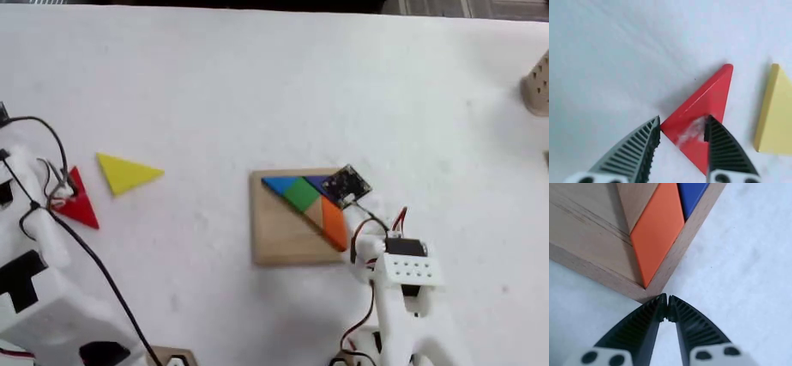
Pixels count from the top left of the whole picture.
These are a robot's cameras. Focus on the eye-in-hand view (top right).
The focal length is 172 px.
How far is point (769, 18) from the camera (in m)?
0.103
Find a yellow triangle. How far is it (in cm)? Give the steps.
Position in the image: (777, 114)
Endpoints: (772, 63), (772, 153)
Size in the image = 153 - 63 = 90 px
Actual size ~ 6.4 cm
Distance = focal length * actual size / size in the image = 172 * 6.4 / 90 = 12.2 cm
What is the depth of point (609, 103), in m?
0.120
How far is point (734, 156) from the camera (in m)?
0.090
